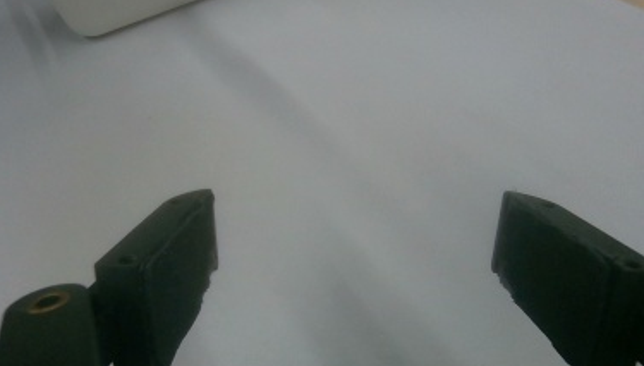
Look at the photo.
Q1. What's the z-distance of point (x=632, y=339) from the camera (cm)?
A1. About 6.4 centimeters.

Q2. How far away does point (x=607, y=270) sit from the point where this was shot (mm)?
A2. About 63 millimeters.

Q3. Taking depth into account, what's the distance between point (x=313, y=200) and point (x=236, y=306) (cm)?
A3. About 6.7 centimeters.

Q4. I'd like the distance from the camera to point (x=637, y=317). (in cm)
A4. About 6.3 centimeters.

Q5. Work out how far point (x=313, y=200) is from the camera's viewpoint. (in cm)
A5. About 20.1 centimeters.

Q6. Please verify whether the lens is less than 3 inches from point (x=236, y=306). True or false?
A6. False.

